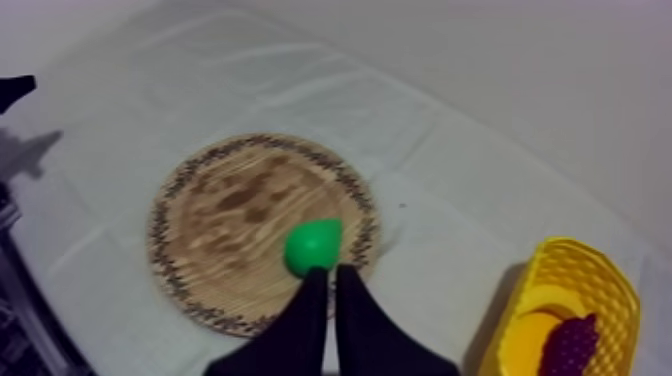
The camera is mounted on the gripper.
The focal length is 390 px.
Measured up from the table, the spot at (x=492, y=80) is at 8cm.
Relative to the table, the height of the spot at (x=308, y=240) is 6cm.
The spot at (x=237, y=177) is 0cm above the table.
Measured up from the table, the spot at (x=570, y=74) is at 16cm.
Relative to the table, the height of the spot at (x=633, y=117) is 16cm.
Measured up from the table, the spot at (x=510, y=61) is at 12cm.
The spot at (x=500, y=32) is 16cm above the table.
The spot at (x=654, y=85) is 23cm above the table.
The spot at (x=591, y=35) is 23cm above the table.
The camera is 44cm above the table.
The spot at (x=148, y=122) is 0cm above the table.
